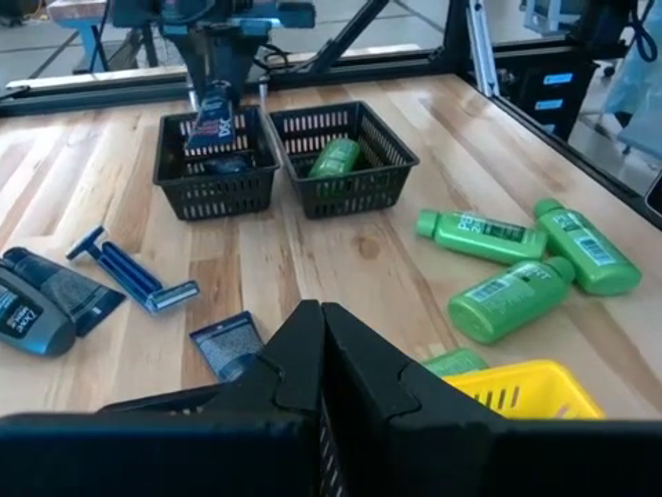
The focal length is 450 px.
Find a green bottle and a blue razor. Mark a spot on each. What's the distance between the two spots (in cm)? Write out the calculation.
Green bottle: pixel (608, 275), depth: about 31.1 cm
Blue razor: pixel (157, 297), depth: about 32.8 cm
Gap across the image: about 32.2 cm
Depth gap = 32.8 - 31.1 = 1.7 cm
Distance = sqrt(gap across the image^2 + depth gap^2) = sqrt(32.2^2 + 1.7^2) = 32.2 cm
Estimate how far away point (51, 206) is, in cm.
47.0
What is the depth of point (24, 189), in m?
0.50
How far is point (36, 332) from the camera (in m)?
0.30
